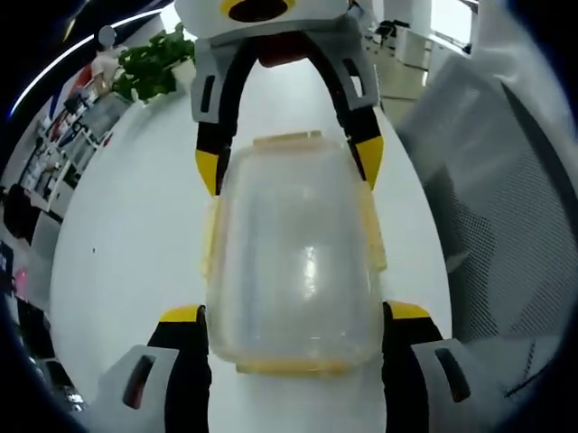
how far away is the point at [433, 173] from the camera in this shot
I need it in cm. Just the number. 21.4
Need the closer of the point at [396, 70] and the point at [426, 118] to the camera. point at [426, 118]
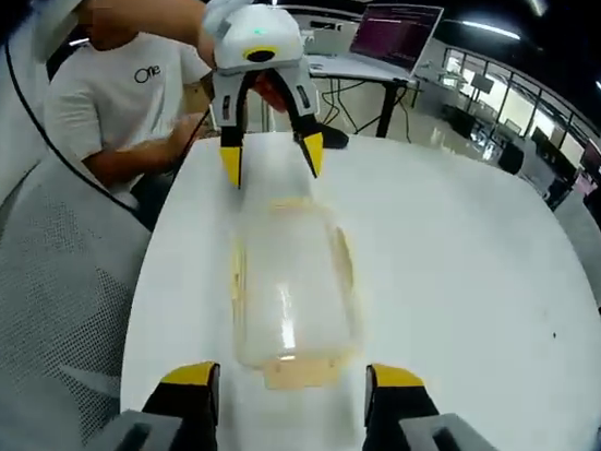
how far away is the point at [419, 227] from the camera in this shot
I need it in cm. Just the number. 28.4
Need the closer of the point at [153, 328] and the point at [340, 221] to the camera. point at [153, 328]
